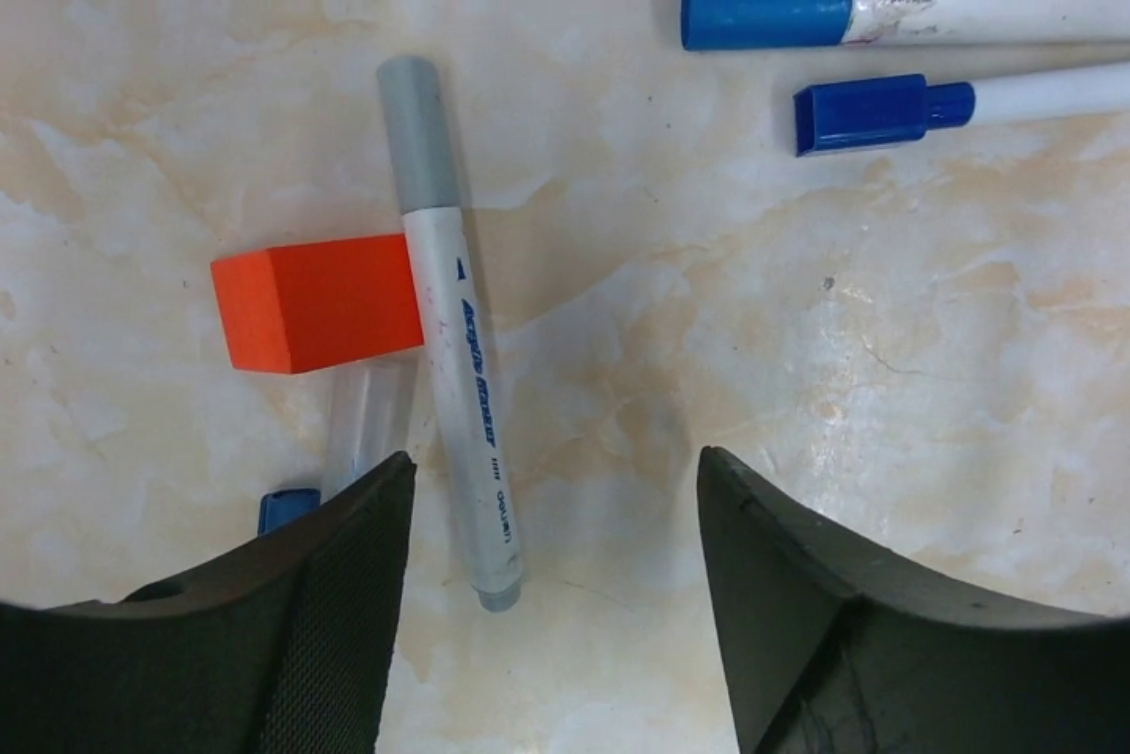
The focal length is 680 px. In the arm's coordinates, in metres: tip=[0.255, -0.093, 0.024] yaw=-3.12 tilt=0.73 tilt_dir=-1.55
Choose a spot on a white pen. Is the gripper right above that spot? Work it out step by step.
White pen: pixel (459, 344)
Going straight down, the gripper lands at: (560, 452)
Offset right in the picture ≈ -0.021 m
Offset up in the picture ≈ 0.026 m
Picture right, in the arm's axes = (cos(yaw), sin(yaw)) = (cos(-3.12), sin(-3.12)) = (-1.000, -0.022)
Picture up, in the arm's axes = (-sin(yaw), cos(yaw)) = (0.022, -1.000)
Move = offset right × picture right + offset up × picture up = -0.021 × (-1.000, -0.022) + 0.026 × (0.022, -1.000) = (0.022, -0.026) m
Goal = tip + move = (0.255, -0.093) + (0.022, -0.026) = (0.277, -0.119) m
Distance to move = √(0.022² + (-0.026)²) = 0.034 m
Lined up (within 0.02 m)? 0.034 ≥ 0.02, so no
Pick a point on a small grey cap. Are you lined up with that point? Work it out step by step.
Small grey cap: pixel (408, 74)
Going straight down, the gripper lands at: (560, 452)
Offset right in the picture ≈ -0.031 m
Offset up in the picture ≈ 0.082 m
Picture right, in the arm's axes = (cos(yaw), sin(yaw)) = (cos(-3.12), sin(-3.12)) = (-1.000, -0.022)
Picture up, in the arm's axes = (-sin(yaw), cos(yaw)) = (0.022, -1.000)
Move = offset right × picture right + offset up × picture up = -0.031 × (-1.000, -0.022) + 0.082 × (0.022, -1.000) = (0.033, -0.081) m
Goal = tip + move = (0.255, -0.093) + (0.033, -0.081) = (0.288, -0.174) m
Distance to move = √(0.033² + (-0.081)²) = 0.087 m
Lined up (within 0.02 m)? 0.087 ≥ 0.02, so no
